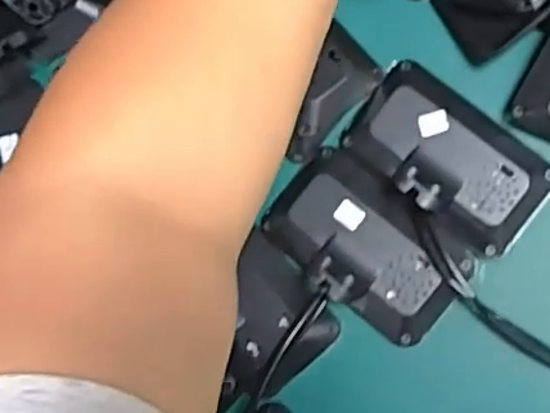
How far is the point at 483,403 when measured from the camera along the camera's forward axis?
55.2 cm

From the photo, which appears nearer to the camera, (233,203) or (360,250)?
(233,203)

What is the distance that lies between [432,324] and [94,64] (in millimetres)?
354

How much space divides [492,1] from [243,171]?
0.321m

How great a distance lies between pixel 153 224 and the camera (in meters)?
0.294

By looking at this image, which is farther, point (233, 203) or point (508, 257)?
point (508, 257)

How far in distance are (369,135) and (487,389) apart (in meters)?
0.224

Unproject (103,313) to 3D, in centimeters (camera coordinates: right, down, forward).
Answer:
(-6.3, 4.0, 27.9)

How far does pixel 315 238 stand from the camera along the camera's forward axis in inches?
22.23

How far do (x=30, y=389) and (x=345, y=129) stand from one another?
409 millimetres

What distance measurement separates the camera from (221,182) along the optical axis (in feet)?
1.028

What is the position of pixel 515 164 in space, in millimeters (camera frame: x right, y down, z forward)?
(185, -33, 535)

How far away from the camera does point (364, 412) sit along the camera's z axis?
0.569 meters

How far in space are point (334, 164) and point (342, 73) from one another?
0.239 feet

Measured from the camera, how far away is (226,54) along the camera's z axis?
12.06 inches

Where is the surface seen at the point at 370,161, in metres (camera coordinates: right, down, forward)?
(0.076, -0.036, 0.567)

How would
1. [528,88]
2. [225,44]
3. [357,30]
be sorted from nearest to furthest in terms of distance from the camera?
[225,44] → [528,88] → [357,30]

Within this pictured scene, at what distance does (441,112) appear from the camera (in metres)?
0.551

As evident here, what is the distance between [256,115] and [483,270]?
0.297 meters

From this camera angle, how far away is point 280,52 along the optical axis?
1.078 feet

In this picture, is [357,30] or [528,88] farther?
[357,30]

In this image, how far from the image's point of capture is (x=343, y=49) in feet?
1.920

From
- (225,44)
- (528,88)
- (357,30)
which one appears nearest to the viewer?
(225,44)
